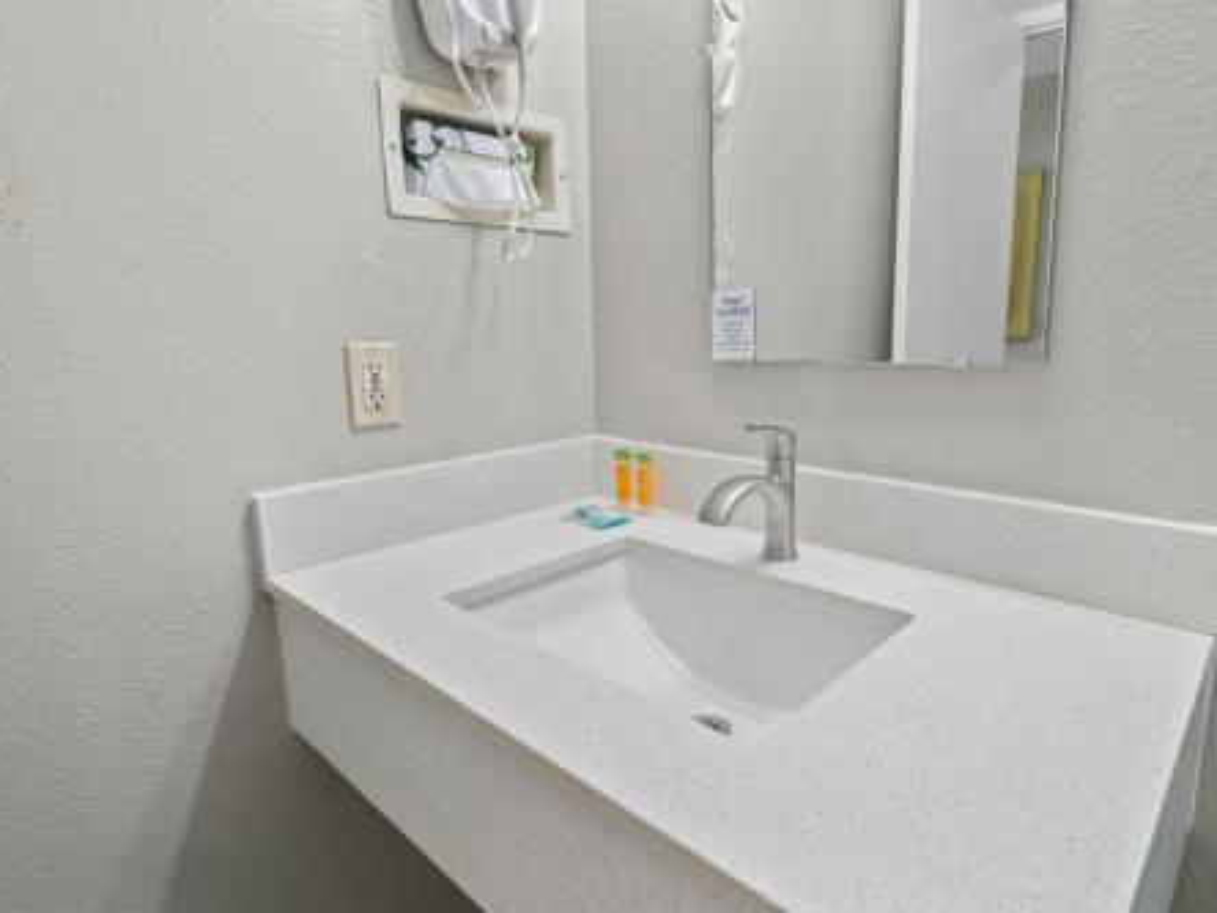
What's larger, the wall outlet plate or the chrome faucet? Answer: The chrome faucet, at its longest.
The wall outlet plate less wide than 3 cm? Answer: no
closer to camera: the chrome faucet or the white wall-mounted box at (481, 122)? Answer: That's the chrome faucet.
